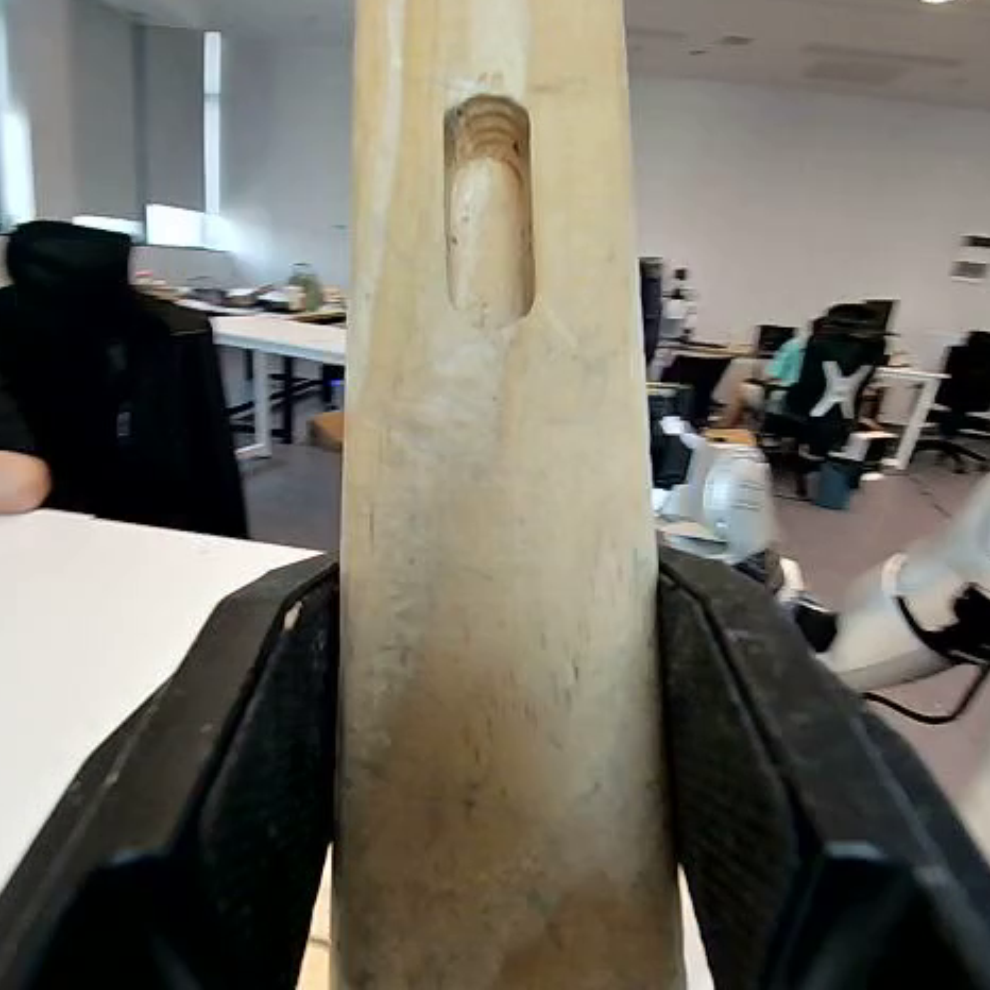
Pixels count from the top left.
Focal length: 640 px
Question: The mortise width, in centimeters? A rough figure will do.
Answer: 1 cm.

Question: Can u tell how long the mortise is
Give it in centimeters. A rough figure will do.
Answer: 3 cm.

